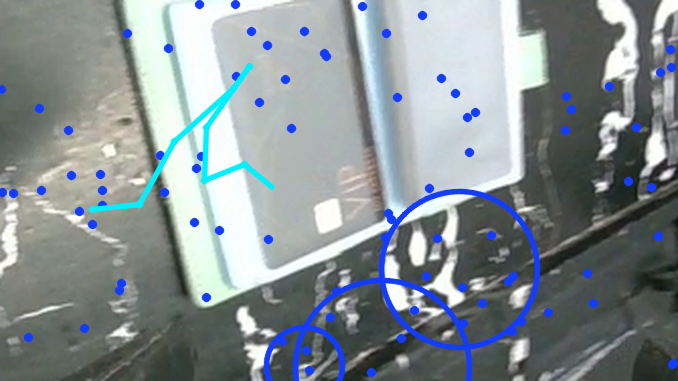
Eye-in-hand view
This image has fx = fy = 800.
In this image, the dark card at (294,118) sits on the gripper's left.
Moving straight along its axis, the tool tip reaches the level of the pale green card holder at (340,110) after thirteen centimetres.
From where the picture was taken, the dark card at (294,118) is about twenty-six centimetres away.
